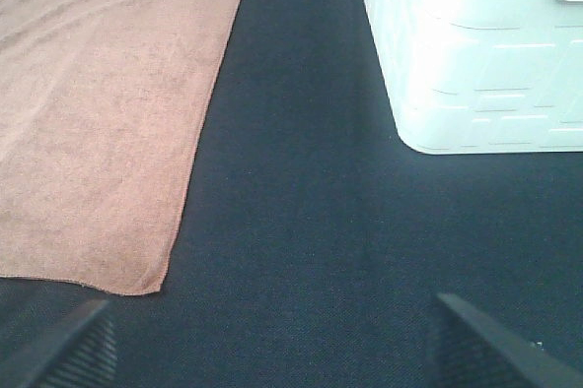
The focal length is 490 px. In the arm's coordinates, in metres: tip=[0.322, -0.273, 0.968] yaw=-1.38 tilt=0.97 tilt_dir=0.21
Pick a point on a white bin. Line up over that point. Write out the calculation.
White bin: at (473, 74)
Going straight down, the gripper lands: below the image
Offset right in the image ~ 0.168 m
Offset up in the image ~ 0.269 m
Image right, in the arm's axes = (cos(yaw), sin(yaw)) = (cos(-1.38), sin(-1.38)) = (0.190, -0.982)
Image up, in the arm's axes = (-sin(yaw), cos(yaw)) = (0.982, 0.190)
Move = offset right * image right + offset up * image up = 0.168 * (0.190, -0.982) + 0.269 * (0.982, 0.190) = (0.296, -0.114) m
New position = tip + move = (0.322, -0.273) + (0.296, -0.114) = (0.618, -0.387) m
Length of the move = sqrt(0.296**2 + (-0.114)**2) = 0.317 m
Lined up already (within 0.02 m)? 0.317 >= 0.02, so no
